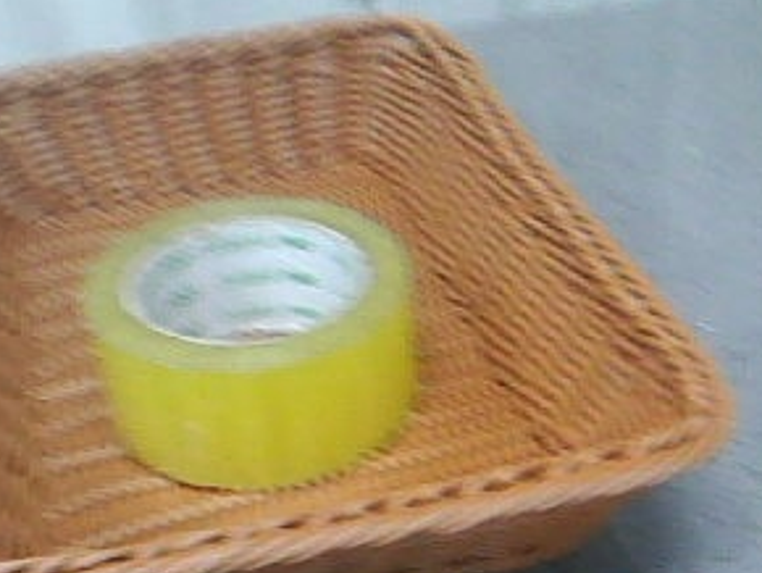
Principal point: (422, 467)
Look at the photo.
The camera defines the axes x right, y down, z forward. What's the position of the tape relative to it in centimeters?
[-6.5, -5.8, 49.5]

